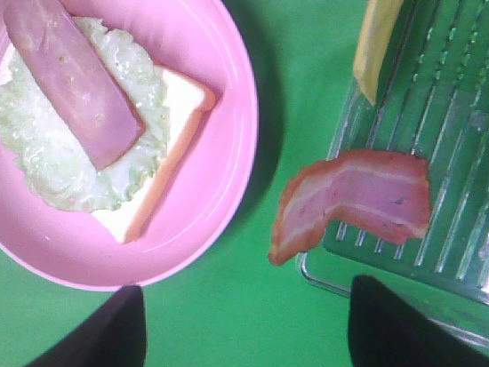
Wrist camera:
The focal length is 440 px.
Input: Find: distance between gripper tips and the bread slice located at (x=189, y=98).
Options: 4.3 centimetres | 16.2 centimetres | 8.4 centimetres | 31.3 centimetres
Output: 16.2 centimetres
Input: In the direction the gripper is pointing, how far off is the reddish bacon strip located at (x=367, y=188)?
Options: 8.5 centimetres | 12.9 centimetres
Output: 12.9 centimetres
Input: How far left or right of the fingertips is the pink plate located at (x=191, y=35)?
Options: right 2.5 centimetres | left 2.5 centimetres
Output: left 2.5 centimetres
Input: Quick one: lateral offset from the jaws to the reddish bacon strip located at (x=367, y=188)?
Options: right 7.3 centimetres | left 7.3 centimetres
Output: right 7.3 centimetres
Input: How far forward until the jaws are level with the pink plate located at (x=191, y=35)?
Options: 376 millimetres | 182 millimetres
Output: 182 millimetres
